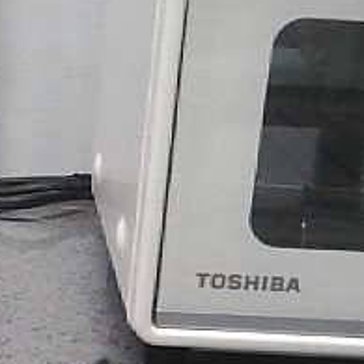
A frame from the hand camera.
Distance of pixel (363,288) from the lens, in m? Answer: 0.365 m
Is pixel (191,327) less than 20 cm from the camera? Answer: no
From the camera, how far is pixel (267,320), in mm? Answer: 360 mm
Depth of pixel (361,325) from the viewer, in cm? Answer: 36.5 cm
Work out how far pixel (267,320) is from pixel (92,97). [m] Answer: 0.362 m
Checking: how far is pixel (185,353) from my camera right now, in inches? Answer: 15.1 in
